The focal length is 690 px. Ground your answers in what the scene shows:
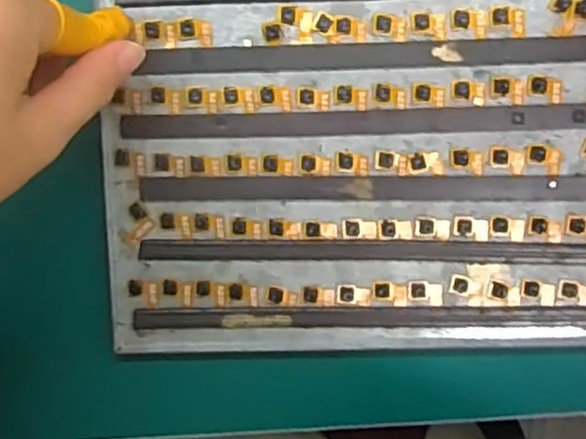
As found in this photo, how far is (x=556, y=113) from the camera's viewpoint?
290 mm

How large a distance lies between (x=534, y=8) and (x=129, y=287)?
0.692 feet

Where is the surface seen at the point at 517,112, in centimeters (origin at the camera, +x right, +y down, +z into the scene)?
(9.4, -4.5, 29.1)

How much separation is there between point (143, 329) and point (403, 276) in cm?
11.9

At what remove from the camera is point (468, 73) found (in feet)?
0.95

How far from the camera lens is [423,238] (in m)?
0.30

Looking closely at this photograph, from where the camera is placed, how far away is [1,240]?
11.85 inches

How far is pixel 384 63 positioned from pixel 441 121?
34 mm

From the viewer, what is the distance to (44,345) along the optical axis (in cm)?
31.8

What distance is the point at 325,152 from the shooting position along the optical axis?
296mm

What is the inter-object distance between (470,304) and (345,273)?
55 mm

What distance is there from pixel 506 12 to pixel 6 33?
0.20 meters

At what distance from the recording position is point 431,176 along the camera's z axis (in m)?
0.30

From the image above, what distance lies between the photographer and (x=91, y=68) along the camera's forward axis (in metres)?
0.25

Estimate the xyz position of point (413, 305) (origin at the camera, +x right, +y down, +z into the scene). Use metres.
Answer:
(0.052, 0.037, 0.304)

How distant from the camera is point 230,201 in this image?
30.1 centimetres

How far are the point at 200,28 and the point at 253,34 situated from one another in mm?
23

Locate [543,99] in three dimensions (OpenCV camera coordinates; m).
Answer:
(0.105, -0.051, 0.290)
